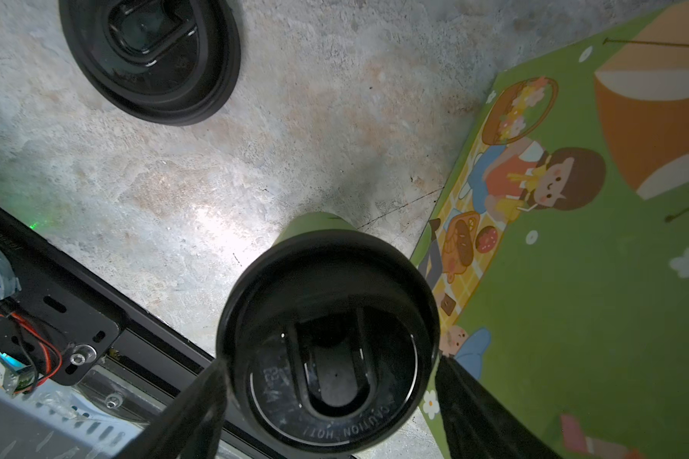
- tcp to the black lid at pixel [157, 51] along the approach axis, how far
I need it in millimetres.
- 103 millimetres
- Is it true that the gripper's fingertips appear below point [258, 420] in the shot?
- no
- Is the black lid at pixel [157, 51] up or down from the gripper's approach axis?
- up
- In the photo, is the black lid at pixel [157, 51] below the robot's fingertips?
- no
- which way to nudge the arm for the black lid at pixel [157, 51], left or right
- left
